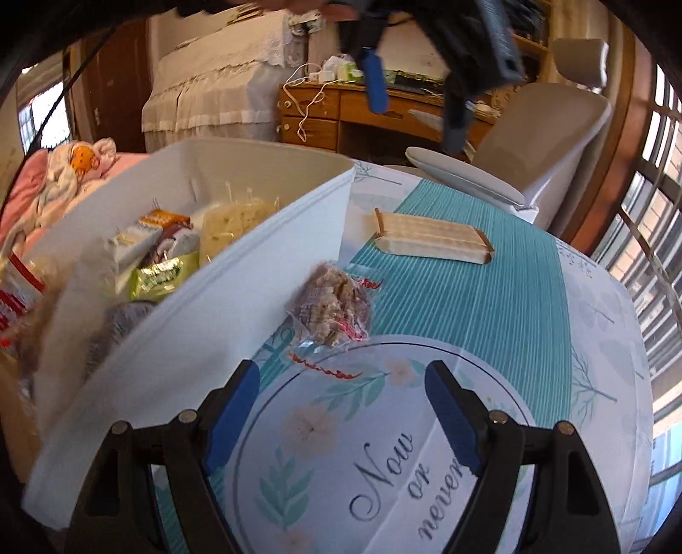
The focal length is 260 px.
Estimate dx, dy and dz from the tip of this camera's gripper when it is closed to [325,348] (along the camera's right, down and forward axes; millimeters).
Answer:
(-11, -4, 25)

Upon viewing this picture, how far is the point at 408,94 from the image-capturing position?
777mm

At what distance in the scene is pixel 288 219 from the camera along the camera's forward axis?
12.2cm

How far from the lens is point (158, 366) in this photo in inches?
3.28

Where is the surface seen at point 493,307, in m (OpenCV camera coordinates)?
(0.132, 0.012, 0.202)

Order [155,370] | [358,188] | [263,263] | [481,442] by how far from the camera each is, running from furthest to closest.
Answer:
[358,188] → [263,263] → [155,370] → [481,442]

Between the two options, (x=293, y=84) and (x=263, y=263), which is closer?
(x=263, y=263)

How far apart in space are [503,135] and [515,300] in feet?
2.251

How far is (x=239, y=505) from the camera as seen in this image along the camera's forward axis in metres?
0.101

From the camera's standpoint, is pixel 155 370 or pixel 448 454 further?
pixel 448 454

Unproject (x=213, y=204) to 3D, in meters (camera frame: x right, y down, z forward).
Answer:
(-0.161, -0.112, 0.285)

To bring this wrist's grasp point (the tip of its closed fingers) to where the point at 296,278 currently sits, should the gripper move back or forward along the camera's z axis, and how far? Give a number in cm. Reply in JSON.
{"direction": "forward", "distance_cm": 3.1}

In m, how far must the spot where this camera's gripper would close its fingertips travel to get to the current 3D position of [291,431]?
0.053

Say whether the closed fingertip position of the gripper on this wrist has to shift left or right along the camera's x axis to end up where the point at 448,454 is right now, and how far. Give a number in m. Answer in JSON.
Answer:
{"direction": "right", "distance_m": 0.062}

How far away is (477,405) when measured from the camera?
0.253 feet

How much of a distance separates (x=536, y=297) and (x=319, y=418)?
0.774 feet

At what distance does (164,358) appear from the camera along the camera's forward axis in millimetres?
85

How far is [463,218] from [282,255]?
258 millimetres

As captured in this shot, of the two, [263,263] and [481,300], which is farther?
[481,300]

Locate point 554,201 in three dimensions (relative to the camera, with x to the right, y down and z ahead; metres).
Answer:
(0.735, -0.319, 0.641)

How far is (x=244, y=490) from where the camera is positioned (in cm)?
10.8

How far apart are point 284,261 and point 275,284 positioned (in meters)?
0.014

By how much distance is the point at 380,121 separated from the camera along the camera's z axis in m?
0.911

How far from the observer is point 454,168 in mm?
365

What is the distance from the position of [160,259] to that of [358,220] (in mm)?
205

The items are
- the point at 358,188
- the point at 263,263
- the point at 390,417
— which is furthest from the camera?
the point at 358,188

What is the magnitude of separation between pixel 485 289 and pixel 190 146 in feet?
1.182
